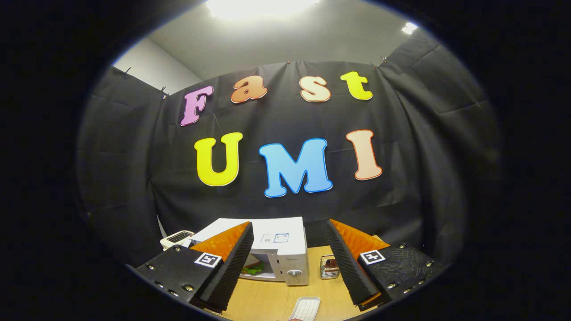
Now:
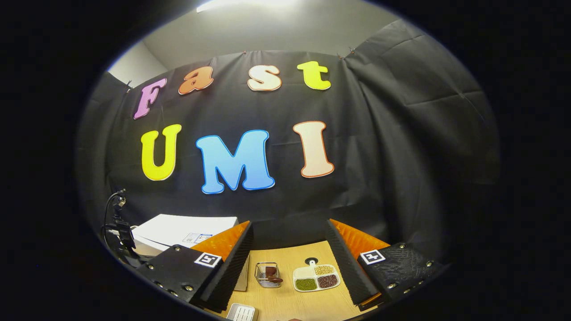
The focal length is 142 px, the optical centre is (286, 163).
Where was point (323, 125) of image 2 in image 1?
[371, 133]
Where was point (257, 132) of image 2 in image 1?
[317, 140]
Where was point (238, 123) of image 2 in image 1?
[298, 132]
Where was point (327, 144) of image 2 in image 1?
[375, 150]
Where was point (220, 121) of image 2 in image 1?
[280, 129]
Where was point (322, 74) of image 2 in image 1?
[363, 84]
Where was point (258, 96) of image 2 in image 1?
[312, 107]
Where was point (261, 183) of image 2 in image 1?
[320, 186]
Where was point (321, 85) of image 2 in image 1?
[365, 96]
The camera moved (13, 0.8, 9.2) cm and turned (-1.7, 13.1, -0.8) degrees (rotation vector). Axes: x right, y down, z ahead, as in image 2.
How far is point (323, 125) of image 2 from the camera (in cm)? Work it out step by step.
Same point in image 1: (371, 133)
Lens distortion: too large to triangulate
Depth: about 69.5 cm
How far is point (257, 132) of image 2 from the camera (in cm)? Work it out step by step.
Same point in image 1: (317, 140)
Lens distortion: too large to triangulate
Depth: about 64.7 cm
